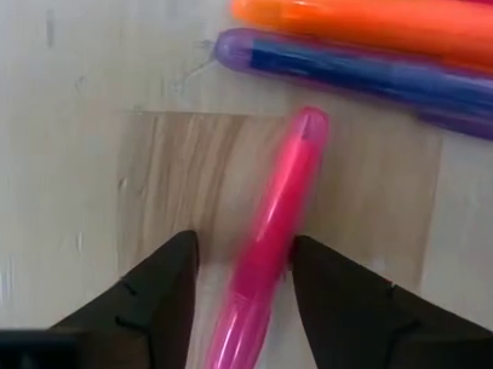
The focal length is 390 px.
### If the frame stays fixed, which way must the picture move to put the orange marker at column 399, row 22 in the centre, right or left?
Left

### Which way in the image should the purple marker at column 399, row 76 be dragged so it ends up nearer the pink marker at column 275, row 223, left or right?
Left

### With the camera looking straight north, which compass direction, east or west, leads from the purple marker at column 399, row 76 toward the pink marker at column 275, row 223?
West

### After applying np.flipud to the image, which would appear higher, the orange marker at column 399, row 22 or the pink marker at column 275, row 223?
The pink marker

